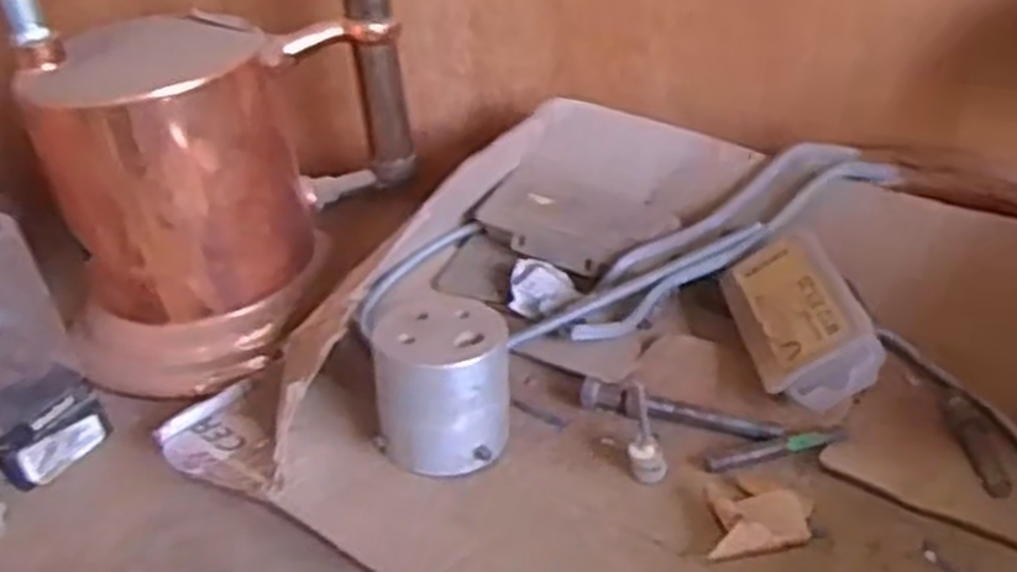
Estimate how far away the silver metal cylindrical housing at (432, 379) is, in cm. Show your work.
Edge pixels: (435, 300), (435, 479)
Physical size ≈ 6.7 cm
Size in pixels = 479 - 300 = 179 px
Focal length ≈ 990 px
Depth = focal length * physical size / size in pixels = 990 * 6.7 / 179 = 37.1 cm
